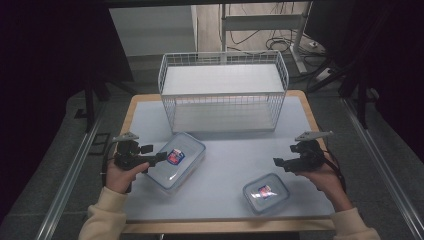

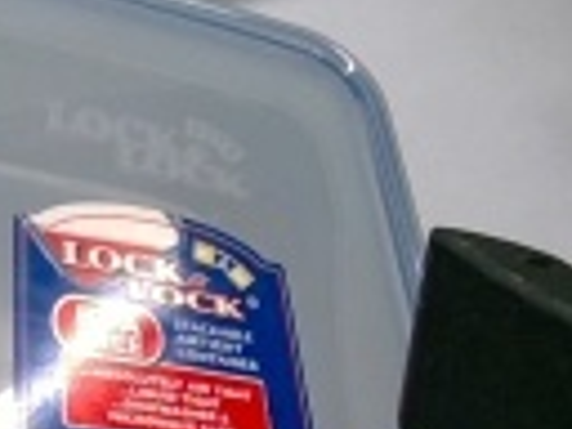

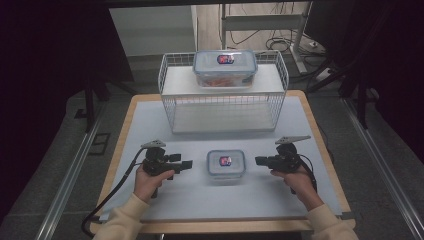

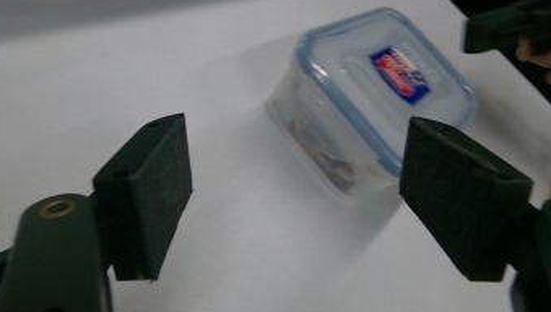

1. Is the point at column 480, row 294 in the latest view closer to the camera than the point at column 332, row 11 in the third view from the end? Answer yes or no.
Yes.
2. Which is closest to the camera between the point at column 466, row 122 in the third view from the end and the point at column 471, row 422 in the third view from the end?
The point at column 471, row 422 in the third view from the end.
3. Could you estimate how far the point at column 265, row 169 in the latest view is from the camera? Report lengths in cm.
18.7cm.
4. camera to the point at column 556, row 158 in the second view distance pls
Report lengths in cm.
39.2cm.
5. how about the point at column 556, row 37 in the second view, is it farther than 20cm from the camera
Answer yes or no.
Yes.
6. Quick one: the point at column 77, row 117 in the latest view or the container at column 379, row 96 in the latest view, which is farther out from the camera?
The container at column 379, row 96 in the latest view.
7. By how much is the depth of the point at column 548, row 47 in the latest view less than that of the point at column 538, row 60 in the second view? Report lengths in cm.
16.0cm.
